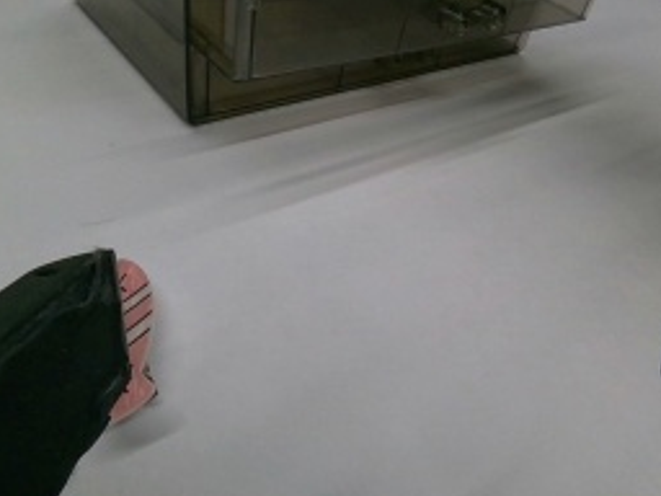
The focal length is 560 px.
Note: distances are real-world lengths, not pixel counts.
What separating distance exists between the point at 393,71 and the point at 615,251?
0.477 ft

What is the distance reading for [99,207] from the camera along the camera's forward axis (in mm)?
193

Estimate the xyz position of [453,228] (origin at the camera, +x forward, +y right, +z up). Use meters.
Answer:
(0.218, 0.049, 0.008)

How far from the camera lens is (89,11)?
293mm

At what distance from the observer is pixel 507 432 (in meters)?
0.154

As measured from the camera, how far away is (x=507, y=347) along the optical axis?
17.8cm

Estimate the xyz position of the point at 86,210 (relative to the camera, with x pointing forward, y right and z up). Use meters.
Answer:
(0.190, -0.081, 0.012)

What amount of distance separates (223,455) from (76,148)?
136 mm

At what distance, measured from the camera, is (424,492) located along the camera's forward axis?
13.8 cm

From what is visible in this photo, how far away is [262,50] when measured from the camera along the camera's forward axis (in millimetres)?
223

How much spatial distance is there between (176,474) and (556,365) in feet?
0.391

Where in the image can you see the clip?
(132, 331)

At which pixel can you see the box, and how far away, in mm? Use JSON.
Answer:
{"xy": [329, 21], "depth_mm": 237}

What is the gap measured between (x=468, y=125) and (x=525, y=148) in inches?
1.21

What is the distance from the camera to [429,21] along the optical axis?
272 mm

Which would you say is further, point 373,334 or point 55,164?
point 55,164

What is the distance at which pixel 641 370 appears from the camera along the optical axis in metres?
0.181

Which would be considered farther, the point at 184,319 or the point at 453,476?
the point at 184,319
